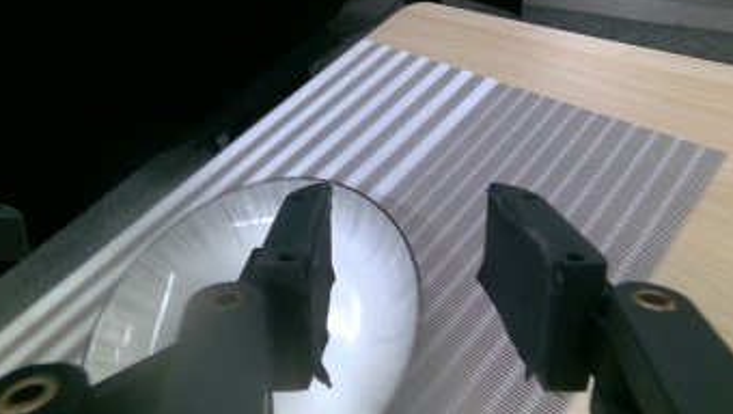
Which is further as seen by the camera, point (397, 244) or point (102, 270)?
point (102, 270)

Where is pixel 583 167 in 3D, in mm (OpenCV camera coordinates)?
(131, -24, 282)

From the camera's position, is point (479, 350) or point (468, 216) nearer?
point (479, 350)

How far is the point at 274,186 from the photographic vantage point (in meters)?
0.297

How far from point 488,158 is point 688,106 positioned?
0.419ft

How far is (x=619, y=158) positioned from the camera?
0.915 ft

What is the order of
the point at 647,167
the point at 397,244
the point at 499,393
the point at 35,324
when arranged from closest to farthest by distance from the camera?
1. the point at 499,393
2. the point at 397,244
3. the point at 647,167
4. the point at 35,324

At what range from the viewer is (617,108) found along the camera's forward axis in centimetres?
30.3

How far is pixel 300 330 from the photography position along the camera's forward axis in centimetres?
7.7

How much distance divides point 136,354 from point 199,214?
0.088 m

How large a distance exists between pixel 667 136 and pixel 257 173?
276mm

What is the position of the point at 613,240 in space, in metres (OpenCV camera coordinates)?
(0.131, 0.018, 0.248)

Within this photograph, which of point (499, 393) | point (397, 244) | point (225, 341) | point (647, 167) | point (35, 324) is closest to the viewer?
point (225, 341)

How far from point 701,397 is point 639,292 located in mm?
21

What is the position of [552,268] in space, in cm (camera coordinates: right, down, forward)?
(2.8, 0.9, 7.1)

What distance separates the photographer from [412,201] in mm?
300

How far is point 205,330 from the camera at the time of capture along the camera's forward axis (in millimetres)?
64

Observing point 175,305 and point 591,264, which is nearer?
point 591,264

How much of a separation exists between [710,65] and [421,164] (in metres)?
0.203

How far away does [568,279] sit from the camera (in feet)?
0.228

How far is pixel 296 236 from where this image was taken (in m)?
0.085

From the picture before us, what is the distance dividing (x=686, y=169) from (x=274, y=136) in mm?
284

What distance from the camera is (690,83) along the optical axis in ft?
0.988
